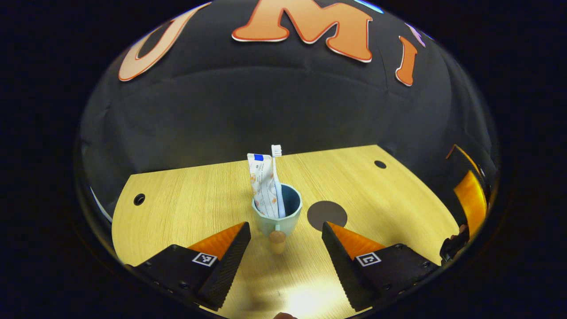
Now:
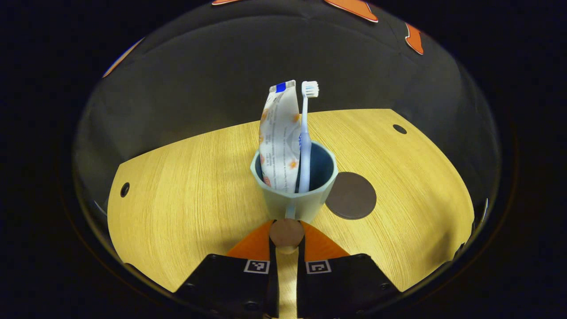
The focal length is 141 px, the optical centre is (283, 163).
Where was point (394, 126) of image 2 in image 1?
[375, 161]
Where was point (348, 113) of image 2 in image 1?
[336, 154]
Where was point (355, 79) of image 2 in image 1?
[340, 125]
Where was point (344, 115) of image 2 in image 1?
[332, 156]
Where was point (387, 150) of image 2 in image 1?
[365, 182]
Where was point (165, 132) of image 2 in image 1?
[186, 156]
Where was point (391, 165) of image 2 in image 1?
[367, 194]
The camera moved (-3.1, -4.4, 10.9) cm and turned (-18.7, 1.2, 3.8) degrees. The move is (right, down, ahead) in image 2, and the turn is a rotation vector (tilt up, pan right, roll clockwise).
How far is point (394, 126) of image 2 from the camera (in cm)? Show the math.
Match in image 1: (375, 161)
Lens distortion: too large to triangulate
Depth by eye ≈ 45.4 cm
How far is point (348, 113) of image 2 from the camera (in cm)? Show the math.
Match in image 1: (336, 154)
Lens distortion: too large to triangulate
Depth by eye ≈ 48.3 cm
